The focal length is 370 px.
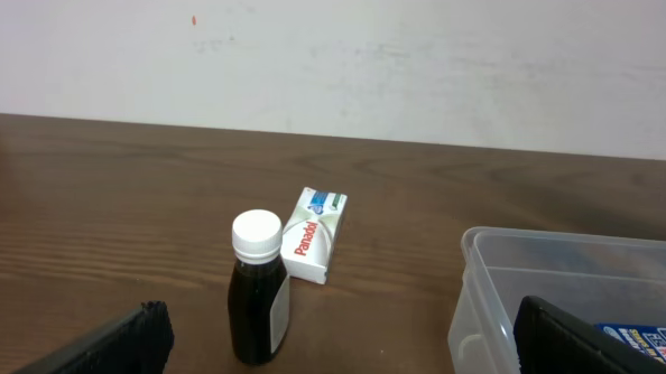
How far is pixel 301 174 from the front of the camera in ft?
1.661

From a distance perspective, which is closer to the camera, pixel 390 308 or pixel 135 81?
pixel 390 308

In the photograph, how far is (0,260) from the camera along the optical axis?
329 millimetres

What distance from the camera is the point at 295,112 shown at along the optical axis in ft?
1.962

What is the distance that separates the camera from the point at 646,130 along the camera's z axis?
0.601 meters

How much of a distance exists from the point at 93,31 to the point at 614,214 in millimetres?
778

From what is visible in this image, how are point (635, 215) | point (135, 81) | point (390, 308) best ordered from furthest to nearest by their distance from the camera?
point (135, 81) → point (635, 215) → point (390, 308)

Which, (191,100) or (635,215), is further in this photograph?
(191,100)

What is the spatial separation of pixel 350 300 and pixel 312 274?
4.0 cm

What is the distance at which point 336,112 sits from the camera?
0.597m

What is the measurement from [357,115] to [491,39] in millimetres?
228

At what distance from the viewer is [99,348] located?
6.9cm

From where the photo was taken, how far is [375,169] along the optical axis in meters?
0.531

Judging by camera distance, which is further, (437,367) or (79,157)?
(79,157)

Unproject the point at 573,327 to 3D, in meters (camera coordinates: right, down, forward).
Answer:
(0.049, 0.029, 0.073)

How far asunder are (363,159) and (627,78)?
428mm

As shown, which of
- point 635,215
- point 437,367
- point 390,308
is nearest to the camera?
point 437,367

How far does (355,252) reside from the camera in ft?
1.229

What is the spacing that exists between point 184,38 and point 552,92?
1.876ft

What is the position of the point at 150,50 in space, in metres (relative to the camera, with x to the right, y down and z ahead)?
(-0.276, -0.206, 0.550)

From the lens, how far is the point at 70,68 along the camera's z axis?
567mm

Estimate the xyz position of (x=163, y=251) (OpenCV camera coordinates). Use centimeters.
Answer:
(-16.5, 6.3, 35.4)

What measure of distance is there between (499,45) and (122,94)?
0.591 m
